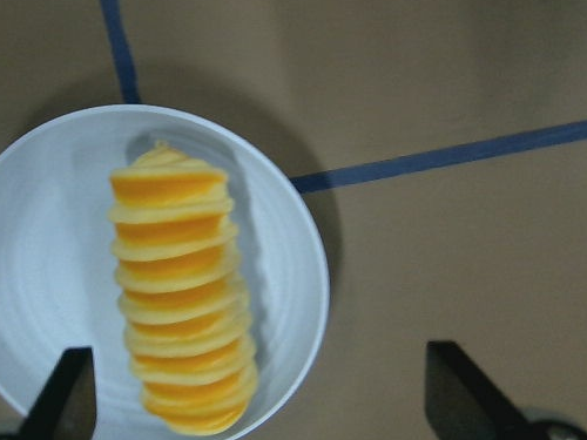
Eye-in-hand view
> how far do I still have to push forward to be even with the plate near (x=34, y=289)
In inches, please.
5.9 inches
> Looking at the image, how far left or right of the fingertips is the plate near (x=34, y=289)? In inches, please.
4.6 inches left
